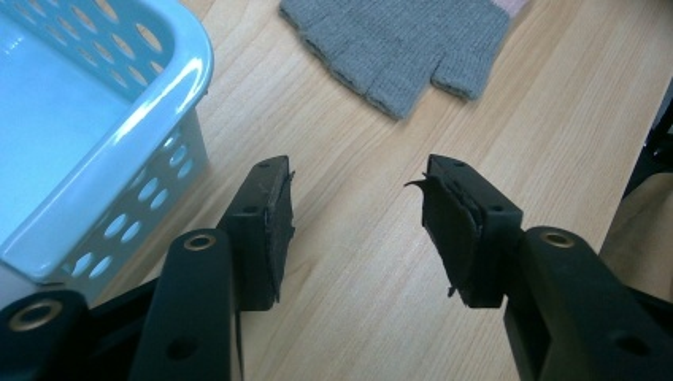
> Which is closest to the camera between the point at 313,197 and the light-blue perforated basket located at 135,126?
That would be the light-blue perforated basket located at 135,126.
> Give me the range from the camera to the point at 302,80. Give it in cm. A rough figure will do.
I'd say 18 cm.
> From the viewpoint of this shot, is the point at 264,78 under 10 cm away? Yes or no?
No
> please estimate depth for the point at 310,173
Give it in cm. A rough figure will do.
The depth is 17 cm.
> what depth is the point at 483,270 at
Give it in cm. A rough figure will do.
8 cm or so.
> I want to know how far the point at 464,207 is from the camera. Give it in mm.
Around 82 mm.
